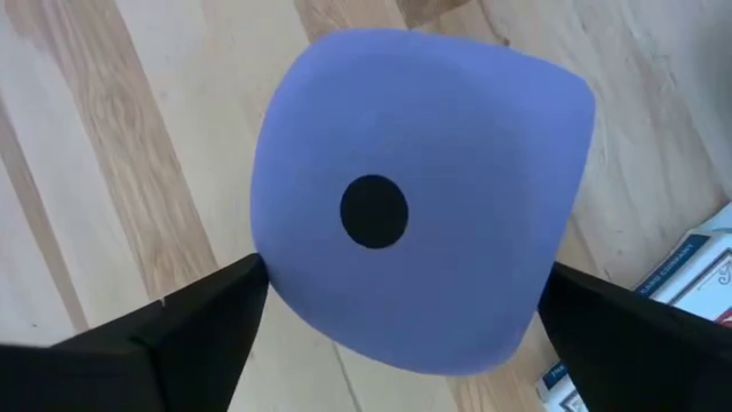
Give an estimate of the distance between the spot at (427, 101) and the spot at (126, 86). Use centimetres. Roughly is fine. 19 centimetres
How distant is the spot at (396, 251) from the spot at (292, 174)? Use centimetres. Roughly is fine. 3 centimetres
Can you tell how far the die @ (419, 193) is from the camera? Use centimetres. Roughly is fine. 8 centimetres
